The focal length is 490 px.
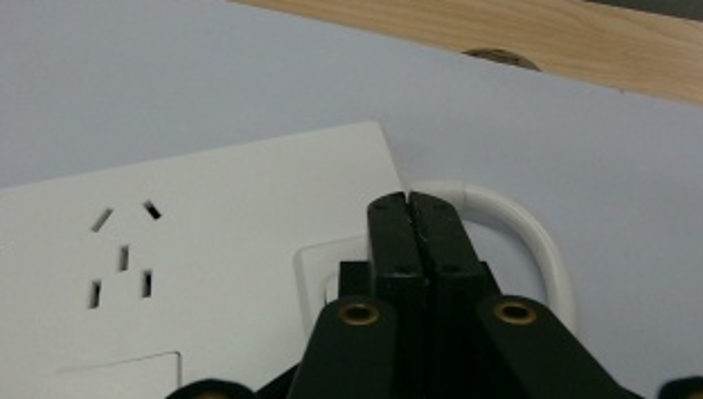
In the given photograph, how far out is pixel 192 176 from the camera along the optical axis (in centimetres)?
14.1

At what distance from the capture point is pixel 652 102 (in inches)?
7.30

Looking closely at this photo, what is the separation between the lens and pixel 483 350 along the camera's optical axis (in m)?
0.068

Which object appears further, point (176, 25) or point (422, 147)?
point (176, 25)

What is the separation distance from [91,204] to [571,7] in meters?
0.254

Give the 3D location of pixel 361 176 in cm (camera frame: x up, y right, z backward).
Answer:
(0.6, 0.3, -13.7)

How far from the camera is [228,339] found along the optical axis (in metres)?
0.110

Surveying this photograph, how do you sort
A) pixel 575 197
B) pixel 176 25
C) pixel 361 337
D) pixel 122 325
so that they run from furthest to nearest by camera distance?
pixel 176 25 > pixel 575 197 > pixel 122 325 > pixel 361 337

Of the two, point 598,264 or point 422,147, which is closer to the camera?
point 598,264

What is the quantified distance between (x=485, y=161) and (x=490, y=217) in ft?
0.081

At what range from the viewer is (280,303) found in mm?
114

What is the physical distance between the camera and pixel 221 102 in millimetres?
198

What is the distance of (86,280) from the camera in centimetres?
12.2

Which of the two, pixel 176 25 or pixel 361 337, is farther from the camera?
pixel 176 25

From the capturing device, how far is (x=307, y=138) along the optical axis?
0.148 meters

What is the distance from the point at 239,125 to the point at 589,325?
138mm

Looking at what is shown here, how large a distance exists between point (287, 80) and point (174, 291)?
11.3 centimetres

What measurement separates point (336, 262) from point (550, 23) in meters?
0.206

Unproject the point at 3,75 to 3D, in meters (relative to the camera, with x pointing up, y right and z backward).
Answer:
(0.055, -0.153, -0.218)

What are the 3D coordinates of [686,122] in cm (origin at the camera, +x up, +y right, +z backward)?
(2.9, 12.4, -17.8)

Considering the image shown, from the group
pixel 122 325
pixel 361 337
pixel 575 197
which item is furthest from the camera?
pixel 575 197

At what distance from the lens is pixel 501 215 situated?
5.85 inches

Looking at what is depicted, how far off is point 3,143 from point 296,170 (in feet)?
0.426
